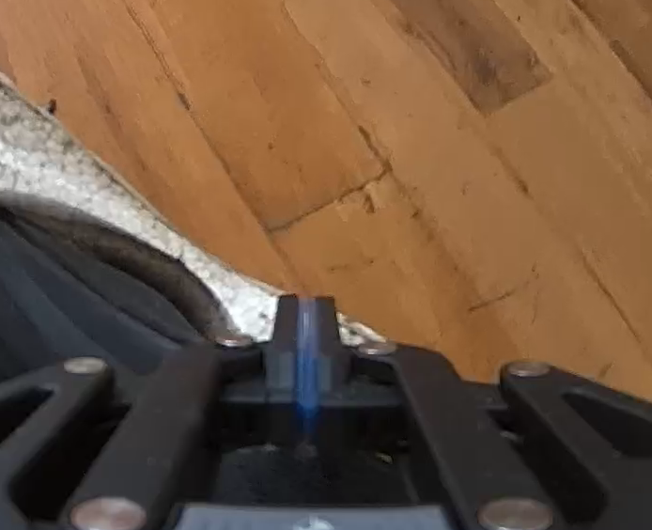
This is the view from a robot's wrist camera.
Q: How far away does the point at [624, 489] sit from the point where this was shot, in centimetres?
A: 6.7 cm
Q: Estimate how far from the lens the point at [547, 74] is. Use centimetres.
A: 35.2 cm
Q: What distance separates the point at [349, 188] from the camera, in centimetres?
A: 28.9 cm
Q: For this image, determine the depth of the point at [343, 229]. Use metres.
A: 0.281 m
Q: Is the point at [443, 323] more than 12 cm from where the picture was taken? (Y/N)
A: Y
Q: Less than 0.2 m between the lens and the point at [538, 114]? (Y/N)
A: N
